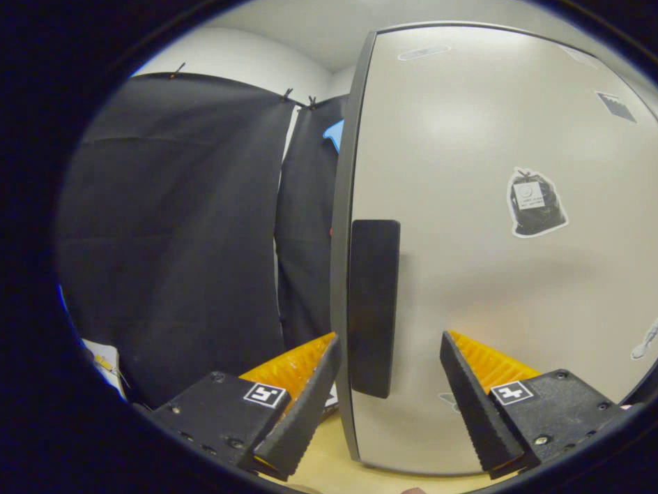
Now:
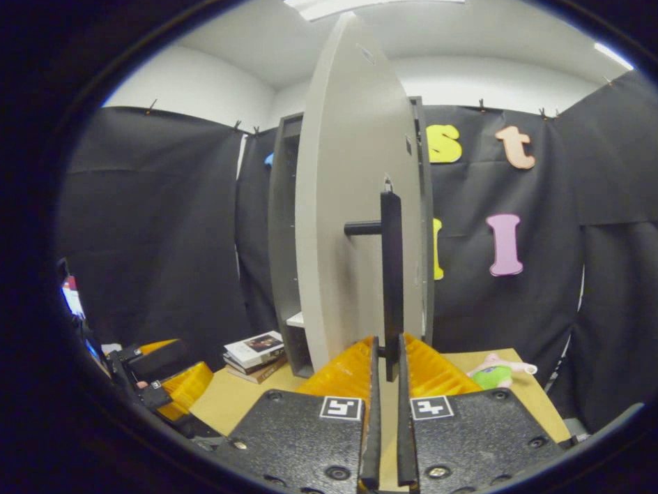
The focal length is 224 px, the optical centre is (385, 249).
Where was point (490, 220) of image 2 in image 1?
hidden
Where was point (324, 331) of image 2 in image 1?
moved
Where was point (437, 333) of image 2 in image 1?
hidden
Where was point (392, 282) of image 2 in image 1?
moved
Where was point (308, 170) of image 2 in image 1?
moved
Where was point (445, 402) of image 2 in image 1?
on the gripper
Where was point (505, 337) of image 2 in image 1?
hidden
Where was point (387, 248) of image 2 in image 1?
moved
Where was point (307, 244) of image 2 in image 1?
moved
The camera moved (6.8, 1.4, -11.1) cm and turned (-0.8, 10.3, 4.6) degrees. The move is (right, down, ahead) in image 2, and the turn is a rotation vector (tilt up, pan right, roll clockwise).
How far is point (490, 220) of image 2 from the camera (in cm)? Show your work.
In image 1: hidden, so can't triangulate
Depth by eye: about 82.6 cm
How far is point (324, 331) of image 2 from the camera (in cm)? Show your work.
In image 1: it moved, so can't triangulate
Depth by eye: about 10.8 cm
